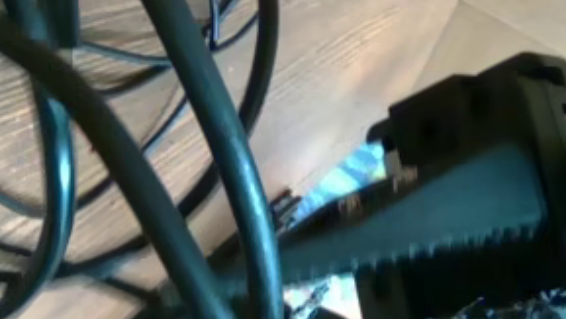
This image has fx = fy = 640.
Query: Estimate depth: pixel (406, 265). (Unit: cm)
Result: Approximately 17.2 cm
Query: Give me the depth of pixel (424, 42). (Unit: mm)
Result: Approximately 864 mm
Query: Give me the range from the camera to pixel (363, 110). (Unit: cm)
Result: Approximately 78.4 cm
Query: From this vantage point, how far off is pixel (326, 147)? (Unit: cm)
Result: Approximately 73.1 cm
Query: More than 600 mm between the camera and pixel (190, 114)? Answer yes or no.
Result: No
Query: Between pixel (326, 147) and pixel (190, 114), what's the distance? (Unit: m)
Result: Approximately 0.368 m
